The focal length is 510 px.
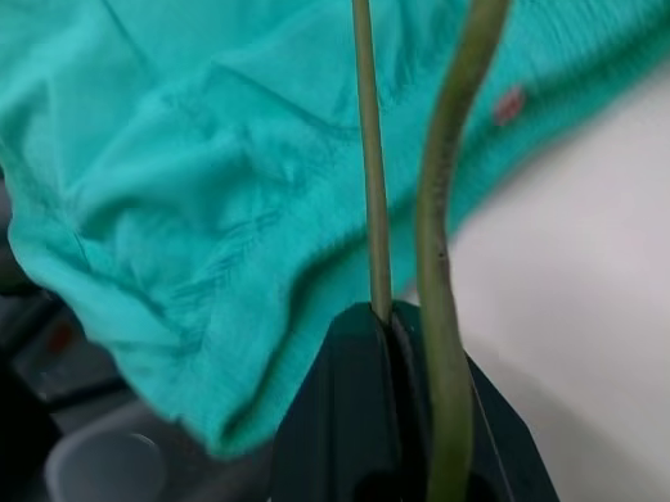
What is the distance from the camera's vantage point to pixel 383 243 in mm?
95

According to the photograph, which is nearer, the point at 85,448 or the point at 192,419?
the point at 192,419

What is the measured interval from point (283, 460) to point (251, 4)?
0.159 metres

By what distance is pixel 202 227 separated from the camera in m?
0.158

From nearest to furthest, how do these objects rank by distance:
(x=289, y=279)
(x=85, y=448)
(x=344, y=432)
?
(x=344, y=432) → (x=289, y=279) → (x=85, y=448)

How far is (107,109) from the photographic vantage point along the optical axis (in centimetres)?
18.1

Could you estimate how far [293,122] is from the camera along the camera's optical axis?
155 millimetres

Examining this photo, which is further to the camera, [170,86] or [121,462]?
[121,462]

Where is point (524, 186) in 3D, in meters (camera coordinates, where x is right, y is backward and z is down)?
(0.057, -0.154, -0.019)

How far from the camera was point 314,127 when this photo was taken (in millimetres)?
154

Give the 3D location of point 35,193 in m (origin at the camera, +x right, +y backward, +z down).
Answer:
(-0.118, -0.196, -0.023)

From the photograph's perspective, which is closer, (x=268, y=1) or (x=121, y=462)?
(x=268, y=1)

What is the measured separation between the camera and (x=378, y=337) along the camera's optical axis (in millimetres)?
76

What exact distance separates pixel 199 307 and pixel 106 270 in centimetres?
4.3

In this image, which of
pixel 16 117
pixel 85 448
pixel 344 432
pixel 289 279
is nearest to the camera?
pixel 344 432

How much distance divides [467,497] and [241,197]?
0.380ft

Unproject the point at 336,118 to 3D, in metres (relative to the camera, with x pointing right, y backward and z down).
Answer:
(0.000, -0.152, -0.039)

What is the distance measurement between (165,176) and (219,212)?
2.0cm

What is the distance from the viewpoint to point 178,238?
15.9cm

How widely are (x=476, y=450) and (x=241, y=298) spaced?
9.5cm

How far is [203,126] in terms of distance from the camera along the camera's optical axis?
0.163 meters

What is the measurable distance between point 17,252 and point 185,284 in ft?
0.305

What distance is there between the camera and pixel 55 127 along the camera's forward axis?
0.183 metres
